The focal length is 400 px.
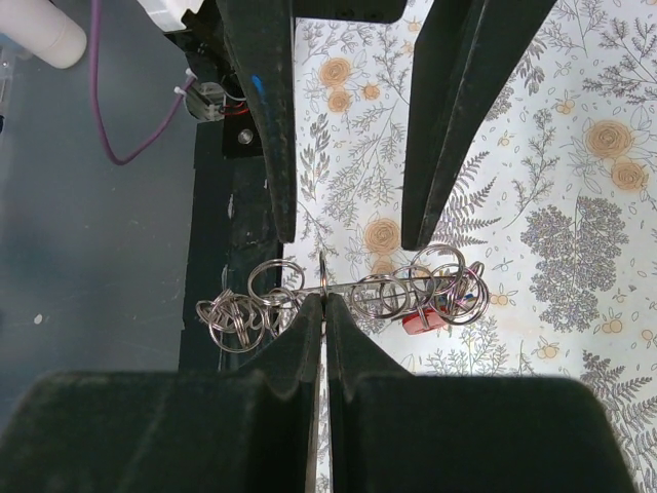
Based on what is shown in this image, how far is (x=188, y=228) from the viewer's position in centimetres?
50.9

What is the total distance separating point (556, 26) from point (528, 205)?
20.2 centimetres

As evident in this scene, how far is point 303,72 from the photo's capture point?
504 mm

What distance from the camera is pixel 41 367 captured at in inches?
21.08

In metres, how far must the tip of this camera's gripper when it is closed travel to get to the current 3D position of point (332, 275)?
0.292

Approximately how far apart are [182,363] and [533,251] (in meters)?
0.402

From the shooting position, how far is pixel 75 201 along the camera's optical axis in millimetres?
575

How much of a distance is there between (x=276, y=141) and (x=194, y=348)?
41.8 cm

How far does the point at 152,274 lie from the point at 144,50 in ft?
1.122

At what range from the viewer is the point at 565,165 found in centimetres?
39.5

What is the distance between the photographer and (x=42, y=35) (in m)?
0.573

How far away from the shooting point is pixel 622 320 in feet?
1.167

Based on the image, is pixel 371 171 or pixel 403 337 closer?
pixel 403 337

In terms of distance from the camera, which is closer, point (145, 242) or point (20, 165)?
point (145, 242)

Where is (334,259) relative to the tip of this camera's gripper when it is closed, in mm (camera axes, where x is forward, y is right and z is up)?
(295, 7, 10)

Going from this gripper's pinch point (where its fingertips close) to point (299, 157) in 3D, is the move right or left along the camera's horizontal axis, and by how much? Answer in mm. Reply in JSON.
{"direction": "left", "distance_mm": 34}

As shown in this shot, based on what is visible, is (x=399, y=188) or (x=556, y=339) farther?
(x=399, y=188)

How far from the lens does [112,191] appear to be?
1.832ft

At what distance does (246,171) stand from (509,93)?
0.311 meters

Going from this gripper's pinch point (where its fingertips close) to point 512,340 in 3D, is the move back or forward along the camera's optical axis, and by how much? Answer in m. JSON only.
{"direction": "forward", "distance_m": 0.229}

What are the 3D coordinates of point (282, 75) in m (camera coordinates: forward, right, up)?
(0.097, -0.011, 0.042)

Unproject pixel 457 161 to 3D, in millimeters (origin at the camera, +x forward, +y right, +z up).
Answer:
(110, 35, 24)

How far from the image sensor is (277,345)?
0.094 m

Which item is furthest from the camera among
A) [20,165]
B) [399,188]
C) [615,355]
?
[20,165]

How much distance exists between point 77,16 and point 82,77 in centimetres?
11.6

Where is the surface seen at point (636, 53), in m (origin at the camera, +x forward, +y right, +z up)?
(0.396, 0.306, 0.196)

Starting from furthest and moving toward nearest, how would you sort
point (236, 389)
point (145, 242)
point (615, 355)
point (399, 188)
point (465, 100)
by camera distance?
1. point (145, 242)
2. point (399, 188)
3. point (615, 355)
4. point (465, 100)
5. point (236, 389)
